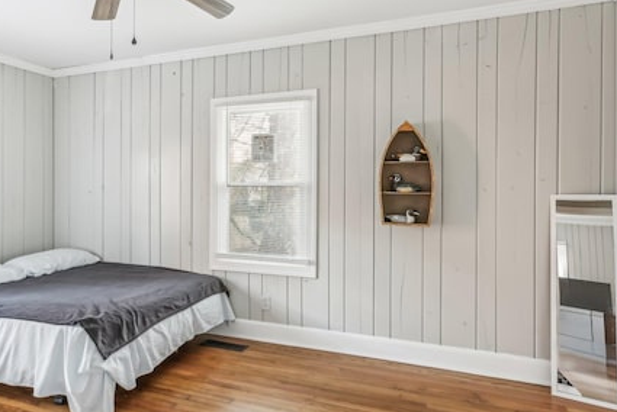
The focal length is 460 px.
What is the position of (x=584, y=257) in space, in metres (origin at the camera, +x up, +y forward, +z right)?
(-0.32, 3.14, 1.72)

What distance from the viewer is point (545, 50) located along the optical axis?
322 cm

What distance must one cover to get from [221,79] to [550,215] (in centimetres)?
273

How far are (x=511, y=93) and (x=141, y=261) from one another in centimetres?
339

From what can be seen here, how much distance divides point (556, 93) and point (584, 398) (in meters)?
1.92

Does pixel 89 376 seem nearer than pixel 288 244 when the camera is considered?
Yes

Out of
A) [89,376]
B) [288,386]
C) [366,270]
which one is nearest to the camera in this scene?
[89,376]

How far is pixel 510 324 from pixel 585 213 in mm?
880

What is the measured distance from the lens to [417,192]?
3368 millimetres

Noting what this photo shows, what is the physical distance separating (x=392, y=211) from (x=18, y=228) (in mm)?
3480

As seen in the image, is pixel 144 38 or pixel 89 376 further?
pixel 144 38

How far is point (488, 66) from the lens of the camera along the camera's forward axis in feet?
10.9

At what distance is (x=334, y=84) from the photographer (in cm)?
367

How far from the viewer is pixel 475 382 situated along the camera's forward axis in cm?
330

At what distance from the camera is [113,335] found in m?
2.65

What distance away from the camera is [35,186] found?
4360 millimetres

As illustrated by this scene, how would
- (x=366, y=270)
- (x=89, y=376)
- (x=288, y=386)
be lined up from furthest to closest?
(x=366, y=270) > (x=288, y=386) > (x=89, y=376)

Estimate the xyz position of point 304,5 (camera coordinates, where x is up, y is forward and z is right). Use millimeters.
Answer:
(1372, 3107, -39)

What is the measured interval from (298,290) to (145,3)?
2.45m

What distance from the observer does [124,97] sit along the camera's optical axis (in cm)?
428

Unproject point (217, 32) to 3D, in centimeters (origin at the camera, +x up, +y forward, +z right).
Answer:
(139, 359, -74)

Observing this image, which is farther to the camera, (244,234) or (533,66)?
(244,234)

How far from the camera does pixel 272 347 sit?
12.5 ft
